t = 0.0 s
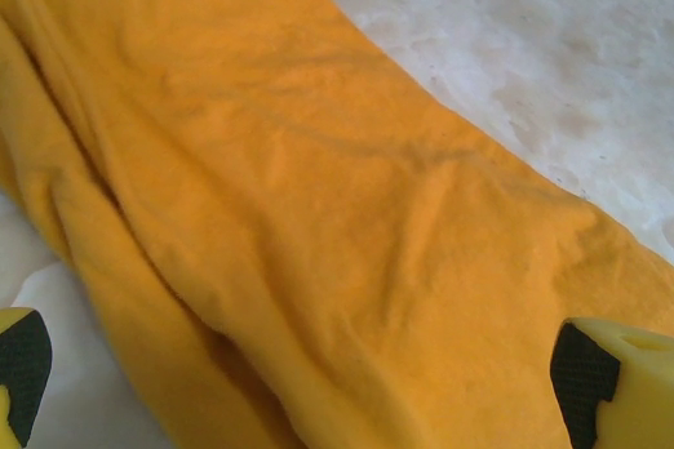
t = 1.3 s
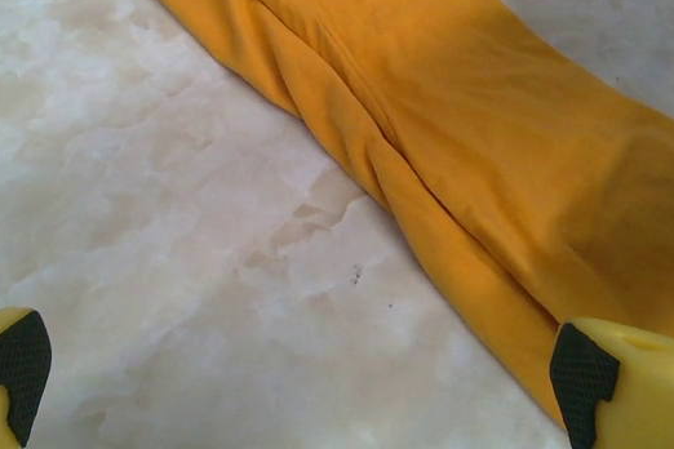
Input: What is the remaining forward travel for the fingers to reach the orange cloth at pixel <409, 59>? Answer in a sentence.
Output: Measured along the approach axis, the fingertips are short of the orange cloth at pixel <409, 59> by 24 centimetres.
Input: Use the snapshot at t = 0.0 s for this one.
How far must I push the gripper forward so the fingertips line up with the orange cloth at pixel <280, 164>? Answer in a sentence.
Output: In the gripper's forward direction, the gap from the tips to the orange cloth at pixel <280, 164> measures 10 centimetres.
